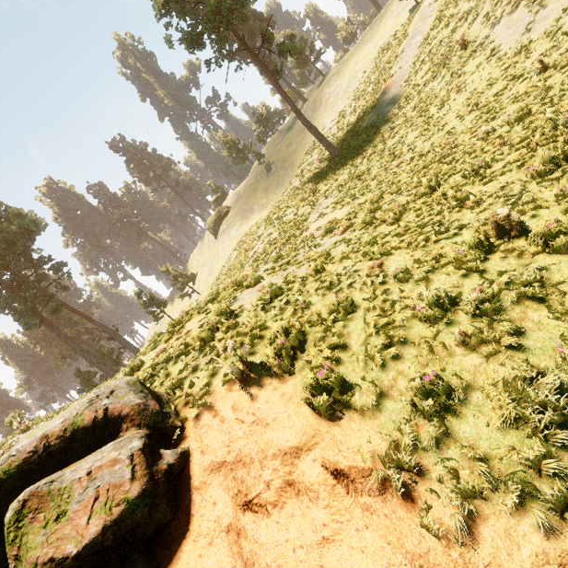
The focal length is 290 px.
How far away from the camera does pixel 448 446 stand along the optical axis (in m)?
3.50

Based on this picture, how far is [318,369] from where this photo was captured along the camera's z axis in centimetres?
468

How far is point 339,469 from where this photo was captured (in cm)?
364

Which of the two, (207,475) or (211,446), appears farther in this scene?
(211,446)

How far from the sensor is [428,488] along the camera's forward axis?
329cm

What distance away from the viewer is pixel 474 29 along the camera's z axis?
16.1 m

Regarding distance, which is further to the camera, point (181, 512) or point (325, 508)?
point (181, 512)

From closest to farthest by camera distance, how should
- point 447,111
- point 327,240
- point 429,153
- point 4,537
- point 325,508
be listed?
point 325,508 → point 4,537 → point 327,240 → point 429,153 → point 447,111

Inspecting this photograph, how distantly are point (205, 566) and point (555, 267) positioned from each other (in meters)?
6.41

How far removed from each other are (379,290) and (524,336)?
239 cm

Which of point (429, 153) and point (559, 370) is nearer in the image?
point (559, 370)

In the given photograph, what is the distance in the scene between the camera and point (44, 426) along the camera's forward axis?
432 centimetres

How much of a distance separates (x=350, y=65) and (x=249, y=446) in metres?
43.9

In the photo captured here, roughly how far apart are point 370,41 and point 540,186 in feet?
132

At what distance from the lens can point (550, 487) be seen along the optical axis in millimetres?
2945

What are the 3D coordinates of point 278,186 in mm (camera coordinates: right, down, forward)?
(-806, -13932, 41881)

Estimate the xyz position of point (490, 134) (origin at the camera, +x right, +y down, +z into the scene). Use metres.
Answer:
(7.03, -5.10, 10.07)

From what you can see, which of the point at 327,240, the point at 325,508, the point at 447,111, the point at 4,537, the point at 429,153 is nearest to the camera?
the point at 325,508

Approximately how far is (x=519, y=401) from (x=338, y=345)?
2.48m

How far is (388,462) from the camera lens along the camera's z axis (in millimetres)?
3495

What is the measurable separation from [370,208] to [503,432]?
8820 mm

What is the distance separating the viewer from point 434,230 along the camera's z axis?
7117 mm

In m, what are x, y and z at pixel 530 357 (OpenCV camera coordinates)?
(3.19, 0.95, 3.85)
